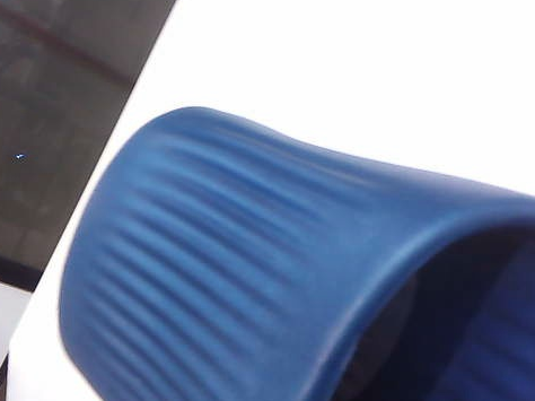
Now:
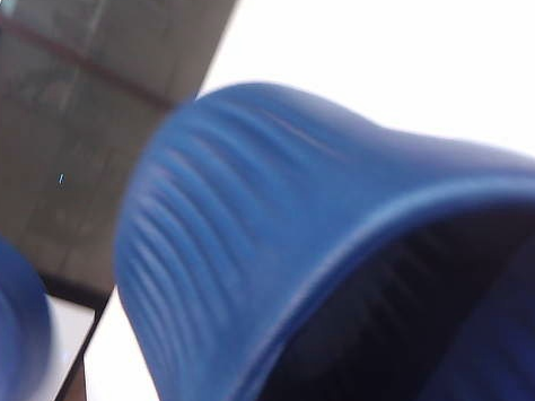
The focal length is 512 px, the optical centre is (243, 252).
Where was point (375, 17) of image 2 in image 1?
out of view
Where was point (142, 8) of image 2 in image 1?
out of view
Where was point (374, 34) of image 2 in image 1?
out of view
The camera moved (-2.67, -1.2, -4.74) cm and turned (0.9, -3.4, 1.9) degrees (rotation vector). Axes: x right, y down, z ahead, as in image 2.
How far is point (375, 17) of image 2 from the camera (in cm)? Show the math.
In image 1: out of view, so can't triangulate
Depth by eye ≈ 32.2 cm
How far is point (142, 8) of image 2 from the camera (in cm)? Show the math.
In image 1: out of view, so can't triangulate
Depth by eye ≈ 267.1 cm
